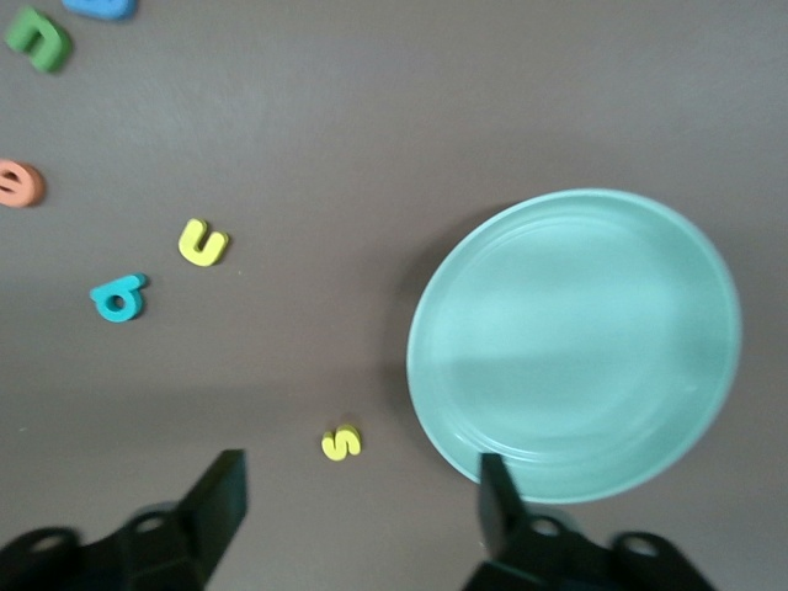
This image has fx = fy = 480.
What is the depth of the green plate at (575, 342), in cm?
29.6
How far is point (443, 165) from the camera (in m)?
0.280
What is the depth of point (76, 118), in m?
0.271
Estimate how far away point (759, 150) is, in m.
0.282
